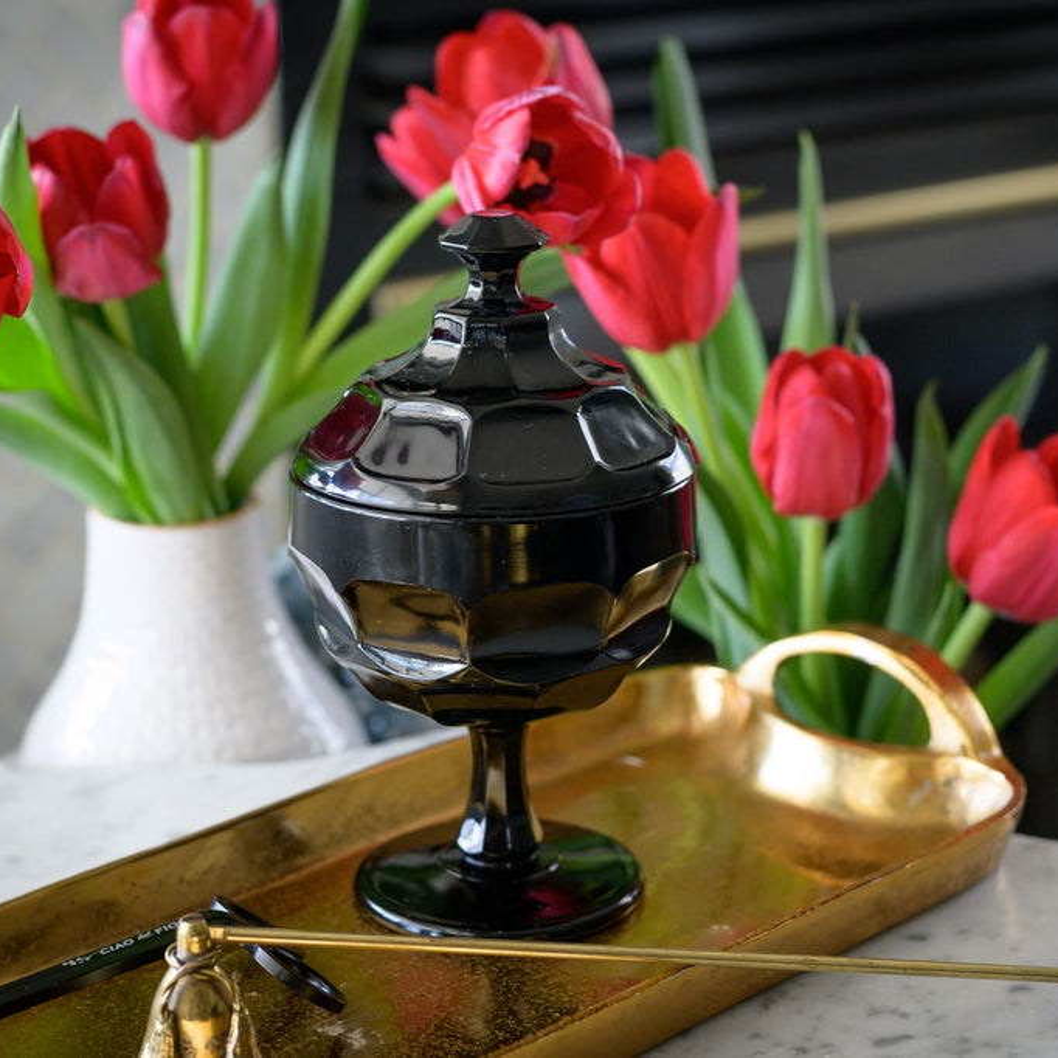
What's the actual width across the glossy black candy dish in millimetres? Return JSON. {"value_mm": 132}
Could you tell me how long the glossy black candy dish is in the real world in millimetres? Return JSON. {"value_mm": 249}
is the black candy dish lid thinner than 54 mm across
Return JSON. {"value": false}
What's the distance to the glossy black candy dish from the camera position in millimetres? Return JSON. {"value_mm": 990}
